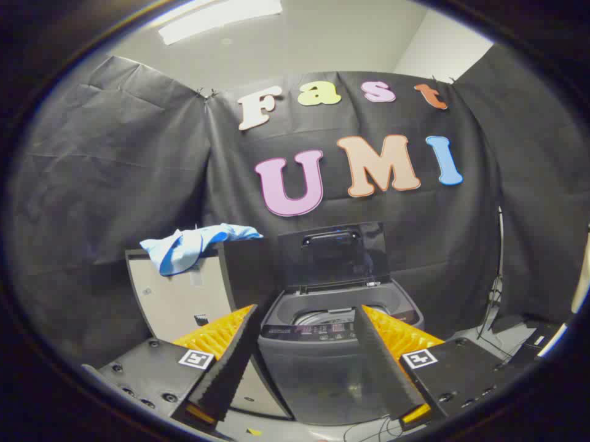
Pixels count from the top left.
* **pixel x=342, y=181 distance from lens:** 789 mm
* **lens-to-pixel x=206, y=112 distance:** 903 mm
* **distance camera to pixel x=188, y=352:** 66 mm
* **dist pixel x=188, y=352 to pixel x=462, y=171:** 1094 mm
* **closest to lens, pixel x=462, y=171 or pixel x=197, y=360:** pixel x=197, y=360
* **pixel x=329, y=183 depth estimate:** 801 mm
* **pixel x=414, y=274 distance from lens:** 699 mm
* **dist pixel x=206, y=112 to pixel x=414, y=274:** 1407 mm
